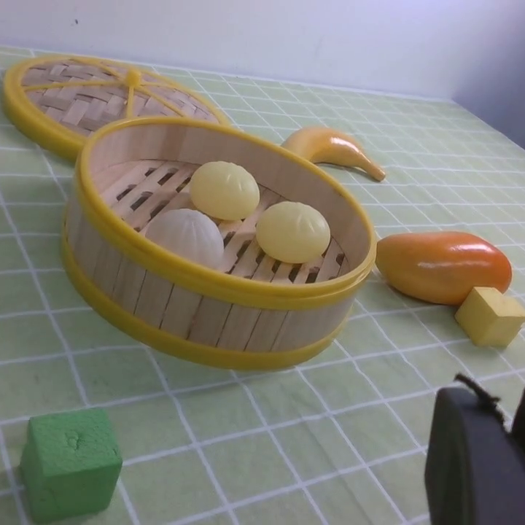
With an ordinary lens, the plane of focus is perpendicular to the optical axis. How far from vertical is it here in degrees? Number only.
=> 30
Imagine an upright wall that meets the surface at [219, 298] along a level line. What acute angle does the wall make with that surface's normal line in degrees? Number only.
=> 90
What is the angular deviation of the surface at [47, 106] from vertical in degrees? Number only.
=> 80
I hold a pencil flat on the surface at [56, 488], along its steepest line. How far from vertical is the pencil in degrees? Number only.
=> 1
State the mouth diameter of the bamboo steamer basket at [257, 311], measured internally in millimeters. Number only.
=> 208
